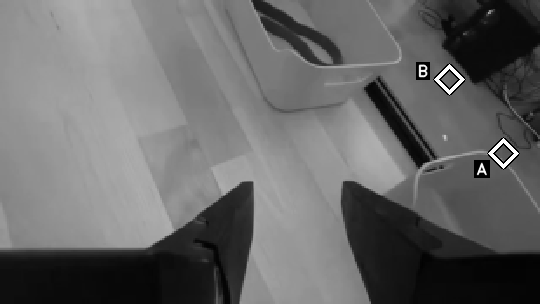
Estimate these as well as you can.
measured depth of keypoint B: 2166 millimetres
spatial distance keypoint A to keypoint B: 665 millimetres
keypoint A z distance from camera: 1979 millimetres
